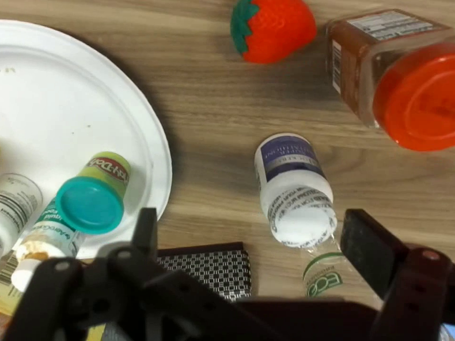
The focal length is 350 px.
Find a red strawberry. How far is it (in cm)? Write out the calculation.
Pixel: (281, 31)
Endpoints: (230, 31), (316, 31)
Apparent size = 316 − 230 = 86 px
Real size ≈ 5.0 cm
Distance from the camera = focal length × real size ÷ apparent size = 350 × 5.0 ÷ 86 = 20.3 cm
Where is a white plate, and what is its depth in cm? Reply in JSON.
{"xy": [22, 90], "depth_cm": 27.0}
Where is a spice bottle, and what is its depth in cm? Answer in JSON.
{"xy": [430, 97], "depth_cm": 14.1}
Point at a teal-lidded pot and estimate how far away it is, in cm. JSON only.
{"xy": [89, 203], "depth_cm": 25.9}
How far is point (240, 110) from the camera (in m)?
0.265
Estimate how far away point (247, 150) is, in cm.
28.4
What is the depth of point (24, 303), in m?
0.091
